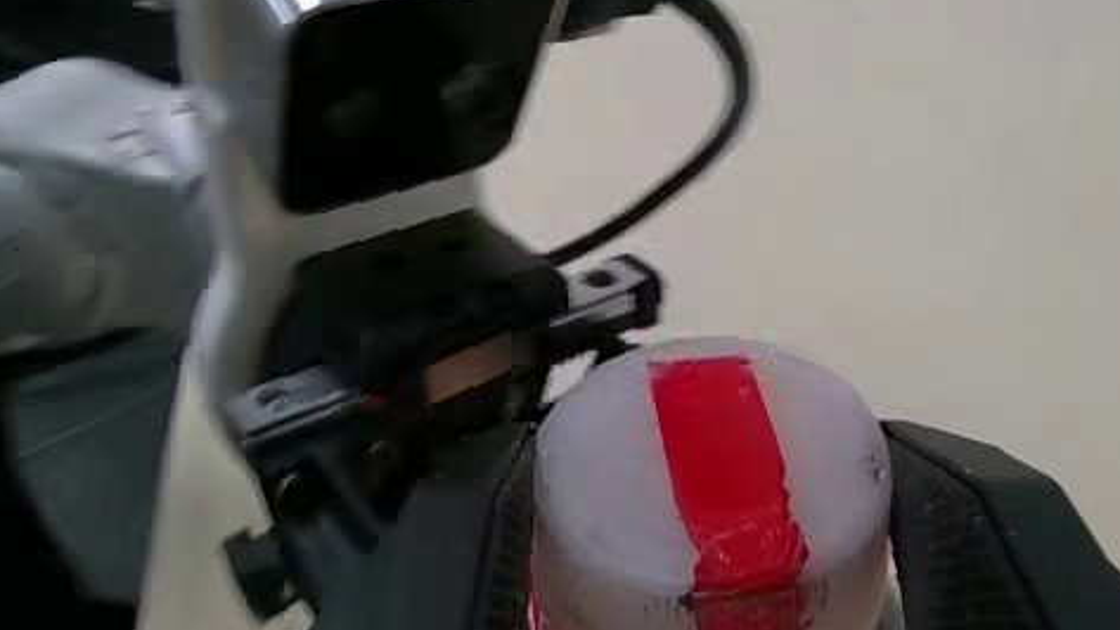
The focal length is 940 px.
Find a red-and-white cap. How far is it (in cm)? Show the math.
Pixel: (711, 472)
Edges: (542, 524), (887, 533)
Span in the image = √((887 - 542)² + (533 - 524)²) = 345 px
Actual span ≈ 3.4 cm
Distance from the camera = focal length × actual span / span in the image = 940 × 3.4 / 345 = 9.3 cm
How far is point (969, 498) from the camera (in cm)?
7.8
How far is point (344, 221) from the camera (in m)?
0.16
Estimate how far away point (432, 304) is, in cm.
15.4
